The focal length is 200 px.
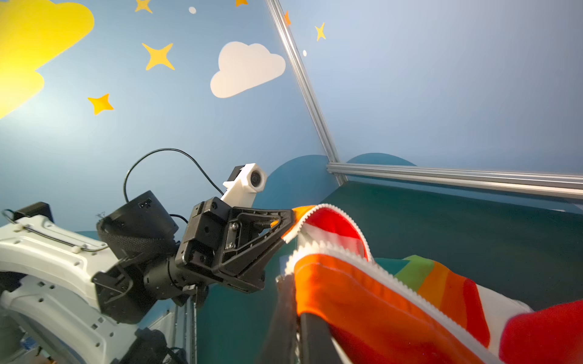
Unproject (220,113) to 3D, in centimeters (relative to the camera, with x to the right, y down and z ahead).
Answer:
(-25.9, -18.2, 74.0)

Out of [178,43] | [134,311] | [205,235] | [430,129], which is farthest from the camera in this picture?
[178,43]

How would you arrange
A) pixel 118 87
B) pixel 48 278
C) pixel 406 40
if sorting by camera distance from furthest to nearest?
1. pixel 118 87
2. pixel 406 40
3. pixel 48 278

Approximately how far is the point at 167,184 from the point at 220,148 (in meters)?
0.206

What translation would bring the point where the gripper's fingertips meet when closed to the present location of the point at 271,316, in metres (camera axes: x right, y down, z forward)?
(-0.048, 0.278, 0.386)

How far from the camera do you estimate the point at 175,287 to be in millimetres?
220

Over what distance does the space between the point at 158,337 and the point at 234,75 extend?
0.727 m

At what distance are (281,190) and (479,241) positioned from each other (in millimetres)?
615

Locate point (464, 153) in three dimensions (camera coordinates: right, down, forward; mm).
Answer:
(419, -31, 499)

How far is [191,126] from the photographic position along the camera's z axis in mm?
699

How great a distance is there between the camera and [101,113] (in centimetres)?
59.5

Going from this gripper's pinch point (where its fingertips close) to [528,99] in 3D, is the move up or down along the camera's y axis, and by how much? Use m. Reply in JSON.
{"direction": "up", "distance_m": 0.163}

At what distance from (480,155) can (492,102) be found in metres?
0.120

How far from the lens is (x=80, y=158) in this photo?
0.578 meters

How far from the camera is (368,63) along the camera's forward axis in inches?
23.82

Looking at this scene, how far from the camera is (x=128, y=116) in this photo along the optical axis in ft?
2.042

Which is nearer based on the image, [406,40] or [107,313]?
[107,313]

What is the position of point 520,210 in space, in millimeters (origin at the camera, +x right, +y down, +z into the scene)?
(475, 87, 425)

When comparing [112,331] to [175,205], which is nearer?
[112,331]

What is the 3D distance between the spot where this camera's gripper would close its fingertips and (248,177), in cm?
19.0

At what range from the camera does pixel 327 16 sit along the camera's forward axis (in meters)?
0.644

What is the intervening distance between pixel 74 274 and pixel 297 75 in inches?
32.71

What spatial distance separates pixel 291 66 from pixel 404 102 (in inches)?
19.06

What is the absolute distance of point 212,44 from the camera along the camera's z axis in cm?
71.9

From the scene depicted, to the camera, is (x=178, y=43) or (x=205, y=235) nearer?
(x=205, y=235)

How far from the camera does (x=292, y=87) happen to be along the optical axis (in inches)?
33.93

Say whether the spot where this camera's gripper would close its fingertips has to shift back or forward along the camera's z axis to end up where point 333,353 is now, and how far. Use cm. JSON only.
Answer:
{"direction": "back", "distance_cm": 3.9}
